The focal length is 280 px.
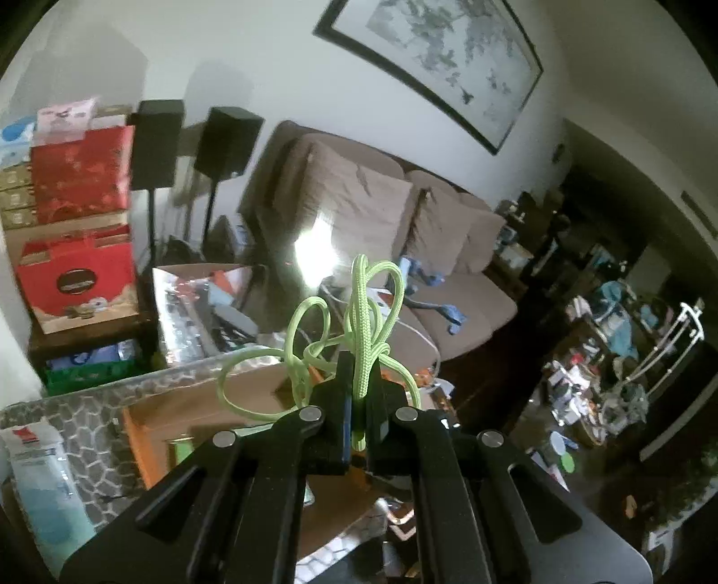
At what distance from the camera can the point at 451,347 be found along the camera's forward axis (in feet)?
4.008

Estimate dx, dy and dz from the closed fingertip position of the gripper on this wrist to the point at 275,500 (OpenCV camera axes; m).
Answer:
(-0.017, 0.010, -0.085)

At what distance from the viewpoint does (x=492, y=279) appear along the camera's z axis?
7.206 ft

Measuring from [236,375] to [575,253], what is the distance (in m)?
4.511

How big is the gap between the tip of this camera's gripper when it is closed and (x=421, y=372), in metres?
1.017

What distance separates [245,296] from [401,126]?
1123 mm

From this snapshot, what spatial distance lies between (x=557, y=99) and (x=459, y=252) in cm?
215.2

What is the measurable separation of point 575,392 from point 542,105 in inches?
94.02

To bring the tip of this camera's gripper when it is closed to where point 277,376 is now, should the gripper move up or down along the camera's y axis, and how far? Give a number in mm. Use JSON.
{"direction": "down", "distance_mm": 104}

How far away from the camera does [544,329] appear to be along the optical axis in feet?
8.664

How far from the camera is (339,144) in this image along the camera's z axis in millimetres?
986

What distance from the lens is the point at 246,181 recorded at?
103.4cm

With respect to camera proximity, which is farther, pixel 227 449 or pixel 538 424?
pixel 538 424

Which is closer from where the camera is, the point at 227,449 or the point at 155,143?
the point at 227,449

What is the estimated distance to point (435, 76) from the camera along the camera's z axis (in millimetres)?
1080

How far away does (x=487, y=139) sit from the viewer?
1.652 meters

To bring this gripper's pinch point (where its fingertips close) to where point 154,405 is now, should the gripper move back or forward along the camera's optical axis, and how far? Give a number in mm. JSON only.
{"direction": "forward", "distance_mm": 140}

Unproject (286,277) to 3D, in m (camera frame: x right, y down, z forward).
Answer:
(-0.197, -0.034, 0.766)

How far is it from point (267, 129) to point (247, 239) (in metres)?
0.449

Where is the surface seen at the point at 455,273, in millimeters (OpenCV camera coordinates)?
(693, -115, 1862)

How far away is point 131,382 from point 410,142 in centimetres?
155.0

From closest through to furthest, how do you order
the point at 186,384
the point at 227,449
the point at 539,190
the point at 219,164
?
the point at 227,449 → the point at 186,384 → the point at 219,164 → the point at 539,190

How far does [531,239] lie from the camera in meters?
2.670

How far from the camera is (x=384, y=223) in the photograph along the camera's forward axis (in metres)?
1.186

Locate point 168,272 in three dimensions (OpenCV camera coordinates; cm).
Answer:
(-55.3, -5.1, 67.9)

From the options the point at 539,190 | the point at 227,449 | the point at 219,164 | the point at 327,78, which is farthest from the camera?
the point at 539,190

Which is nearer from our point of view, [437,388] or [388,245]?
[437,388]
